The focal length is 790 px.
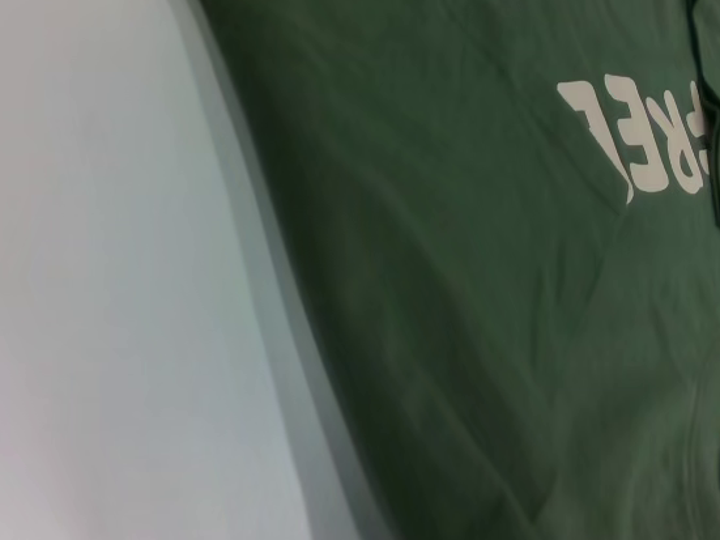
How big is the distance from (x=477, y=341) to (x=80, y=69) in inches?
4.72

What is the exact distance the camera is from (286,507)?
0.18m

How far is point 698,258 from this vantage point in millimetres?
358

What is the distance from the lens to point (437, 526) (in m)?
0.20

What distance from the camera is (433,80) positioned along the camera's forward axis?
0.25 metres

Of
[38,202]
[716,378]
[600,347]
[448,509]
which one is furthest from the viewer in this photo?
[716,378]

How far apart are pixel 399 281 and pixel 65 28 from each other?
0.320ft

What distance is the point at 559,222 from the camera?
0.925 feet

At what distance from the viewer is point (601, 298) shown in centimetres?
28.9

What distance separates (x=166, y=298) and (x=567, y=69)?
0.21 m

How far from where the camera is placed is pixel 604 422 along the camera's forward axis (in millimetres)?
266

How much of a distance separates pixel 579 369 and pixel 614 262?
0.186 ft

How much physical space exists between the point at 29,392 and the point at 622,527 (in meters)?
0.19

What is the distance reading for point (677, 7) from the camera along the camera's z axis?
421mm

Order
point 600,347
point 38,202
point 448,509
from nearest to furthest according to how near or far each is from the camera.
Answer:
1. point 38,202
2. point 448,509
3. point 600,347

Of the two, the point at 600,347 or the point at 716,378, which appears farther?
the point at 716,378

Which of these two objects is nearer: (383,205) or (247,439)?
(247,439)

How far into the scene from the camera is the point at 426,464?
7.72 inches

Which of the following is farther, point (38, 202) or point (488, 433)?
point (488, 433)

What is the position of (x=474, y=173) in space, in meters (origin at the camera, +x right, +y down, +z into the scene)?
(0.037, -0.031, 0.253)

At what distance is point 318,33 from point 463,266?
3.00 inches

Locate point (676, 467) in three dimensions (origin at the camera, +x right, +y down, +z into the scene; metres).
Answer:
(0.116, 0.072, 0.293)

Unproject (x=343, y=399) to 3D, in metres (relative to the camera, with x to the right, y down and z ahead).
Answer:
(-0.004, 0.032, 0.195)
